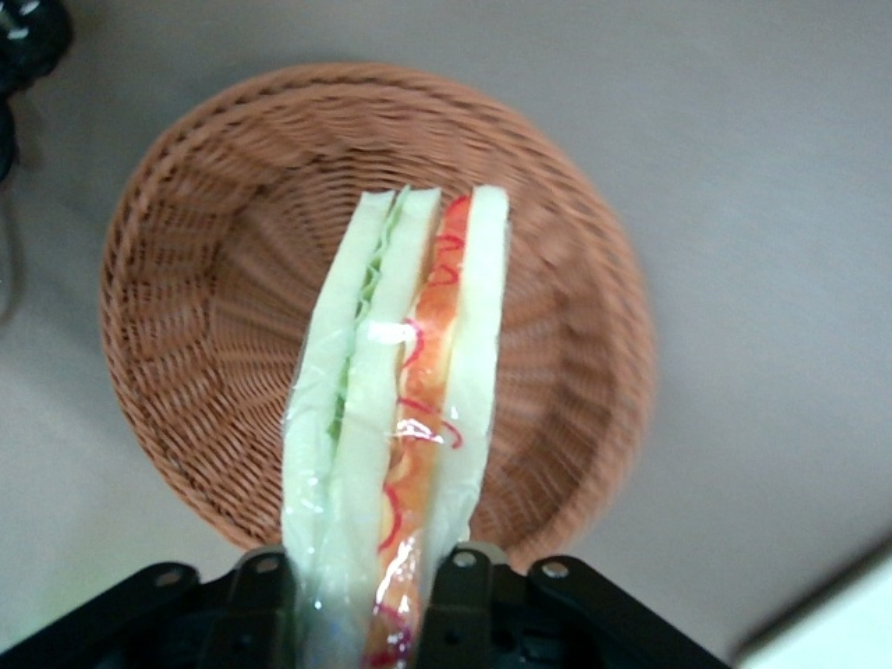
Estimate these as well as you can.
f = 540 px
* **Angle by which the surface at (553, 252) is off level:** 53°
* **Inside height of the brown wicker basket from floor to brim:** 46 mm
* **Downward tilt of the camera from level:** 69°
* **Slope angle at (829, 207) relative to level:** 0°
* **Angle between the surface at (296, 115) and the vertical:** 33°
